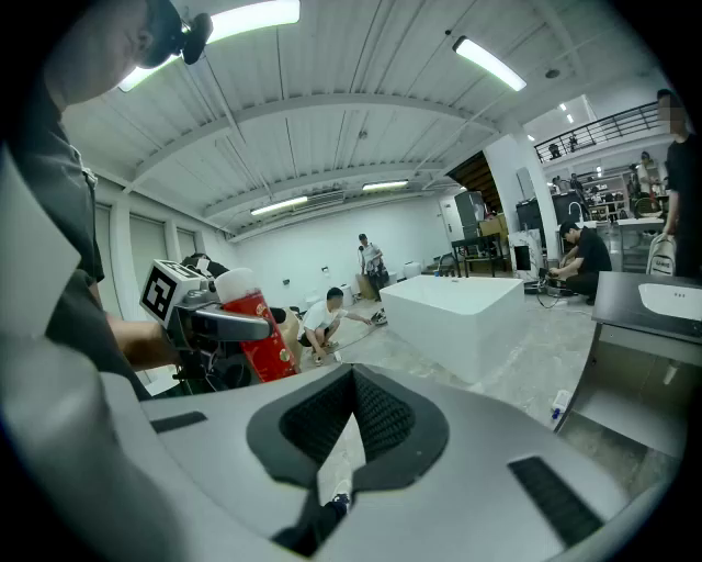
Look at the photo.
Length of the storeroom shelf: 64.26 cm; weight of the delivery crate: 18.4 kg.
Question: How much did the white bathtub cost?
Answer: Can't tell from the photo.

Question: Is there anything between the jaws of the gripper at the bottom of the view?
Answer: No, they look empty.

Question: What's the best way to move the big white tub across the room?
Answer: Have several people lift it together from underneath, keeping it level and protecting its edges from knocks.

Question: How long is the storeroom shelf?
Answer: The storeroom shelf is 64.26 cm long.

Question: Relative to the camera, is the spot at (271,357) nearer than the spot at (399,303)? (yes/no)
Answer: yes

